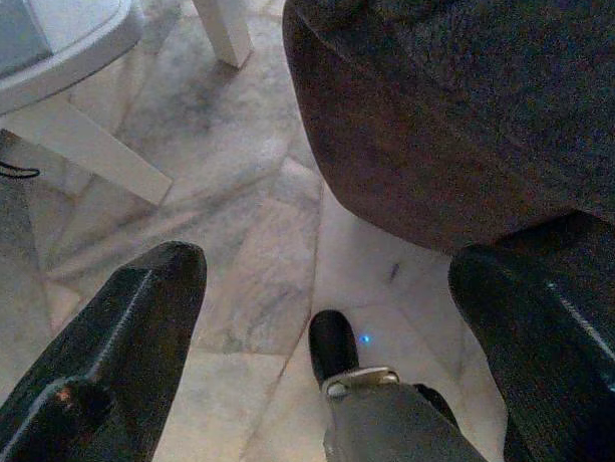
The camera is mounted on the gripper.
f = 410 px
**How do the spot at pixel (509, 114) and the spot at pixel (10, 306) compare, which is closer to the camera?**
The spot at pixel (509, 114)

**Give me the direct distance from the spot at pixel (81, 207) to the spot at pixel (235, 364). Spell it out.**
Fifteen inches

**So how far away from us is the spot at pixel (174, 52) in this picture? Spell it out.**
Twenty-nine inches

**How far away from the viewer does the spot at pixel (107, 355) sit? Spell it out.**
Two inches

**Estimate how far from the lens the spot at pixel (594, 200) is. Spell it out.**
Six inches

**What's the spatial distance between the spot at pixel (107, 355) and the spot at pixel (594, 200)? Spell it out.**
Six inches

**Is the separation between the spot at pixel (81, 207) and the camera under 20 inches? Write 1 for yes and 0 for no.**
0

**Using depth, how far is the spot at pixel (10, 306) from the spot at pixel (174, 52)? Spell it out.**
Twenty-one inches

